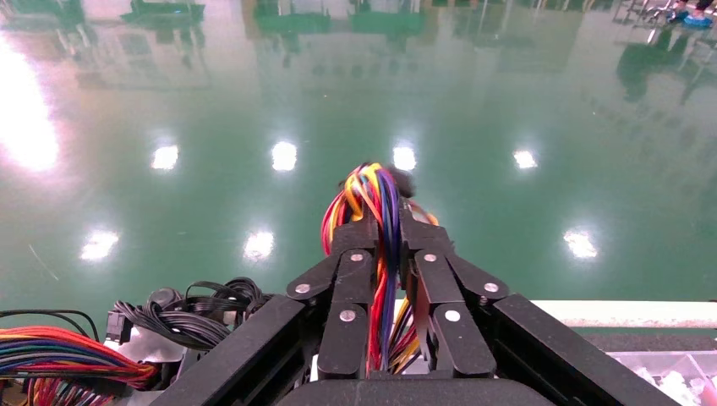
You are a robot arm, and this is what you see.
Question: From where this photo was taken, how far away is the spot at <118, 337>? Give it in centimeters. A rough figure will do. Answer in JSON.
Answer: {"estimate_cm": 26}

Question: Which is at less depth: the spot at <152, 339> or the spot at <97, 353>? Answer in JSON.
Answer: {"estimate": "spot at <97, 353>"}

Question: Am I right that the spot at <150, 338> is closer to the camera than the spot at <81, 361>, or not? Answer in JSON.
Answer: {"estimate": false}

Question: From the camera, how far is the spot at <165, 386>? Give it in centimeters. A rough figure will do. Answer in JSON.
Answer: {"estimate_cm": 26}

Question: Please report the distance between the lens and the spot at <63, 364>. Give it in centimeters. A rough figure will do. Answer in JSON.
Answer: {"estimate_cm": 20}

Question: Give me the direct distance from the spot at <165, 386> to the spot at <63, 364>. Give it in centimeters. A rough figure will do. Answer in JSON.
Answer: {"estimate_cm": 7}

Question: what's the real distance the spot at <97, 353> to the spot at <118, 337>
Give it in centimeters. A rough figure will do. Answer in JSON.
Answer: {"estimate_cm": 5}

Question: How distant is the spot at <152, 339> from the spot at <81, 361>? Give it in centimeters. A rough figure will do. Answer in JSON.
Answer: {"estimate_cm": 6}

